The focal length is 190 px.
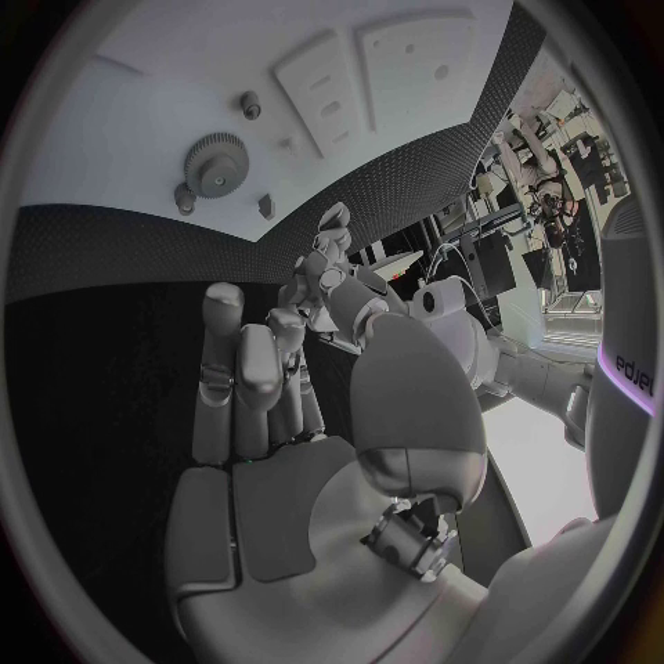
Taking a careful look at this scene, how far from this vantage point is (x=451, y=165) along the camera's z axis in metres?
0.276

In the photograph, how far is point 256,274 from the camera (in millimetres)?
446

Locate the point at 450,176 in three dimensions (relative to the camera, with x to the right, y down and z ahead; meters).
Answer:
(0.283, -0.285, 0.316)

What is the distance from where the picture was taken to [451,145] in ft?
0.716

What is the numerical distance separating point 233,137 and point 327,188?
0.558 feet

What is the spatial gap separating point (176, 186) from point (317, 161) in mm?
159

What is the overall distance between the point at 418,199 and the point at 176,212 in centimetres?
50.7

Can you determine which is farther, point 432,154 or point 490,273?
point 490,273

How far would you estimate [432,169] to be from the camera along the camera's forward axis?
282 millimetres

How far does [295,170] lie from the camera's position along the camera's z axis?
19.2 centimetres

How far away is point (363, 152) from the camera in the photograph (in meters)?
0.200

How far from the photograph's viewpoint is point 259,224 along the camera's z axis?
0.262 m

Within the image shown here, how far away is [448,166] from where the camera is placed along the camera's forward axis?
0.912 ft

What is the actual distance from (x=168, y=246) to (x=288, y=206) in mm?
180

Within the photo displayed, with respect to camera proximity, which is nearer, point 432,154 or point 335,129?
point 335,129

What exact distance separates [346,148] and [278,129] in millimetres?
88

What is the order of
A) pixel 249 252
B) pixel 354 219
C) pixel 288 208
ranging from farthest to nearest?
pixel 354 219, pixel 249 252, pixel 288 208

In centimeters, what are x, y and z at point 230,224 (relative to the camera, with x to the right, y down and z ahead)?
(-13.6, -12.1, 22.7)

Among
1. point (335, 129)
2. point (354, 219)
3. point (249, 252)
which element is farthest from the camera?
point (354, 219)

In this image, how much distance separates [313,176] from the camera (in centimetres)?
21.5

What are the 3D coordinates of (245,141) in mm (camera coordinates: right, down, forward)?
(-73, -137, 126)

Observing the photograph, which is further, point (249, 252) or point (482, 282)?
point (482, 282)

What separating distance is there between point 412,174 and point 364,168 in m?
0.127
